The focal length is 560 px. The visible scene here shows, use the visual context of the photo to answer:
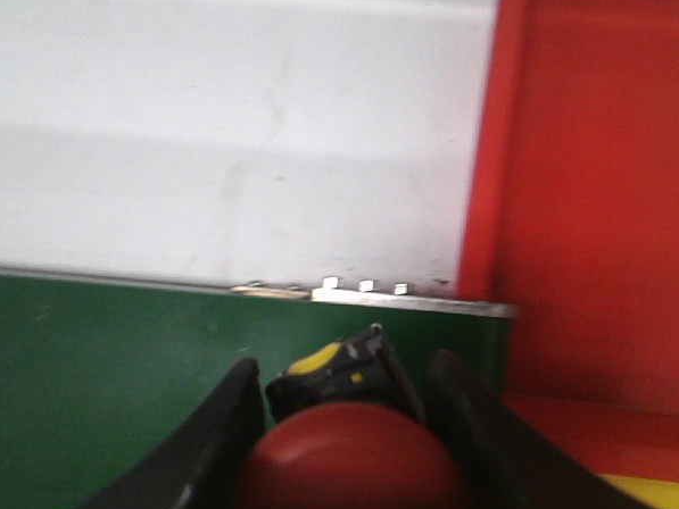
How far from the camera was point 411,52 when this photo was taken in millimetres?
283

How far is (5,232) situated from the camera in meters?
0.29

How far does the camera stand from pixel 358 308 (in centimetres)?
20.6

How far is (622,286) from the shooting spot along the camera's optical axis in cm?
26.0

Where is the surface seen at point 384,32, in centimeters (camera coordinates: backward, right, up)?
(-28.5, 2.3, 11.4)

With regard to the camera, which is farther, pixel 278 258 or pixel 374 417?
pixel 278 258

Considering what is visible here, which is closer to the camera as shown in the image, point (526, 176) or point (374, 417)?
point (374, 417)

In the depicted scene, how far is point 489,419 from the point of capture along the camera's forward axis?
86 millimetres

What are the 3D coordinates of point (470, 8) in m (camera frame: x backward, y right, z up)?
(-0.282, 0.066, 0.125)

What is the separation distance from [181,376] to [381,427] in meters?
0.14

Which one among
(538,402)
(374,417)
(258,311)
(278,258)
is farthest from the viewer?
(278,258)

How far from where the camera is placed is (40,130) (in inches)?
11.55

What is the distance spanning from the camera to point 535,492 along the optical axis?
0.222 feet

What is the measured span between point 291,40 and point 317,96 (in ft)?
0.11

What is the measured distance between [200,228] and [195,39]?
3.94 inches

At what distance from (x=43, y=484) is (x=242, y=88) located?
0.20m

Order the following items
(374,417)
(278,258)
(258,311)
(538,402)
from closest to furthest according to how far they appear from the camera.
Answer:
(374,417) → (258,311) → (538,402) → (278,258)

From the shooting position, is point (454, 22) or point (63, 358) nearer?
point (63, 358)

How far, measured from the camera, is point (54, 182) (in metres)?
0.29

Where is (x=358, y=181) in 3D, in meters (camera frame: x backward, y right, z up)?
(-0.280, 0.010, 0.037)

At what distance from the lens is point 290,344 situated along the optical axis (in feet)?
0.68

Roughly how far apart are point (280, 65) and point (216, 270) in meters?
0.11

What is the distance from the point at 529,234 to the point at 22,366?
0.22m
